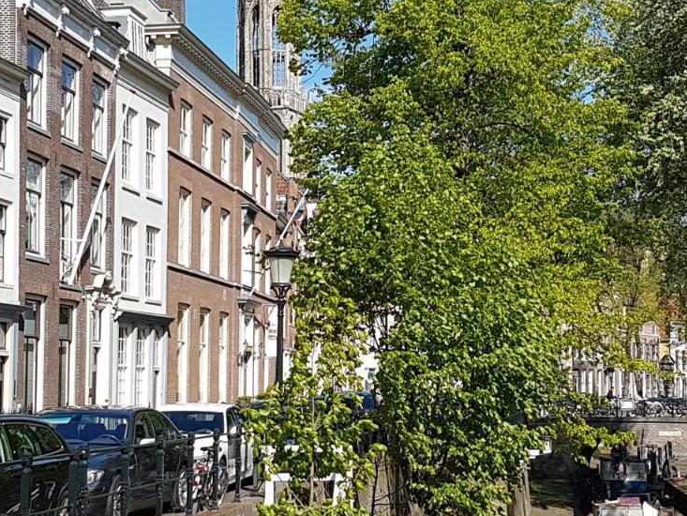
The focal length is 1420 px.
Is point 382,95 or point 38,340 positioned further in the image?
point 38,340

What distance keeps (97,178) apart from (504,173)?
45.1 feet

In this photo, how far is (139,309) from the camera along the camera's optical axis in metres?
40.0

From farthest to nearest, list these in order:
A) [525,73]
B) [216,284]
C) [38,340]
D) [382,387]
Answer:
[216,284] > [38,340] > [525,73] > [382,387]

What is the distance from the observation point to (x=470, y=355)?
20776 mm

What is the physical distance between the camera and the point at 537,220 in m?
26.6

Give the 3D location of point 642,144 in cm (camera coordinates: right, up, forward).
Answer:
(745, 284, 3515)

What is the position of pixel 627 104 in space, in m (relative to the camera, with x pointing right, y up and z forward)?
(6.98, 3.76, 34.62)

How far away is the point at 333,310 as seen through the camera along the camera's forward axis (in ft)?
63.2

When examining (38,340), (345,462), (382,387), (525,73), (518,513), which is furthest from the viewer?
(518,513)

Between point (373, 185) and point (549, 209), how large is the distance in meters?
6.41

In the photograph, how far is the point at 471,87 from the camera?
89.7ft

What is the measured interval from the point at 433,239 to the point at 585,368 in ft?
52.3

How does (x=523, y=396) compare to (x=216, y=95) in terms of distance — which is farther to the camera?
(x=216, y=95)

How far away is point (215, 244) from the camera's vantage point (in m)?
48.0

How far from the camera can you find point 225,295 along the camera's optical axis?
4876 centimetres

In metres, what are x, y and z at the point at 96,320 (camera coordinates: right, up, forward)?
(-6.37, -1.60, 36.75)

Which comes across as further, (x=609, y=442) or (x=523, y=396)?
(x=609, y=442)

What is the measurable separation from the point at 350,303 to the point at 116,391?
66.1 ft

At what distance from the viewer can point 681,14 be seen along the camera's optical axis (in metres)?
34.4

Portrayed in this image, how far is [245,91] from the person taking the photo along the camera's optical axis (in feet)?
168

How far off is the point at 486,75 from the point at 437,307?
7594 mm

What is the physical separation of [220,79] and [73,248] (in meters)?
14.7
